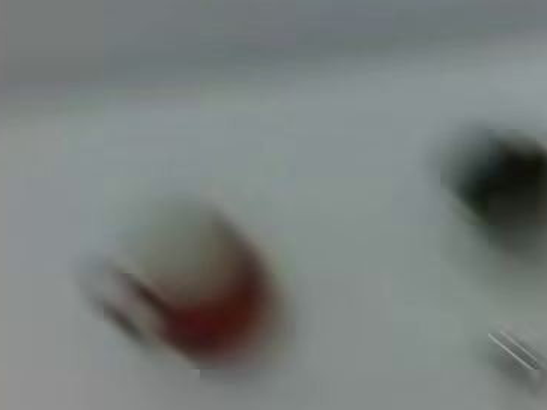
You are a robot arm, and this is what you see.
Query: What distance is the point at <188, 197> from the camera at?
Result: Roughly 0.635 m.
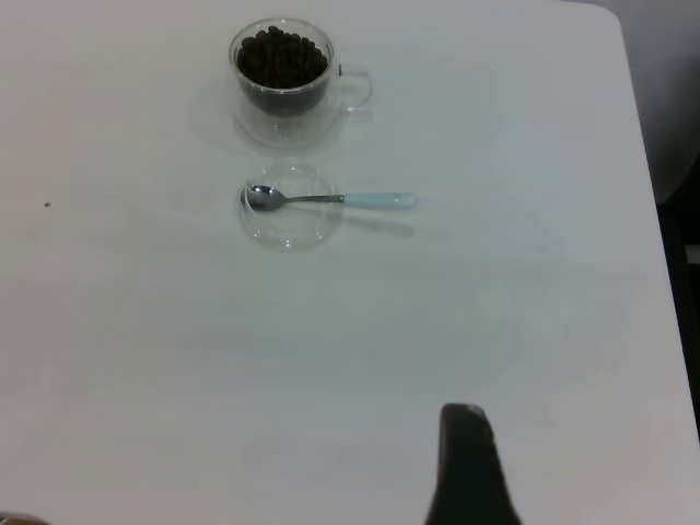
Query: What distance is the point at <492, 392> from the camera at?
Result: Roughly 0.486 m.
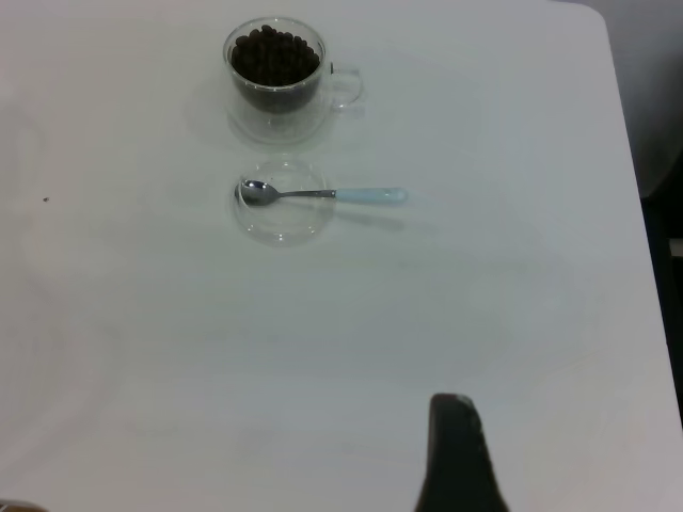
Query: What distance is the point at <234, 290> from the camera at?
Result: Roughly 0.514 m.
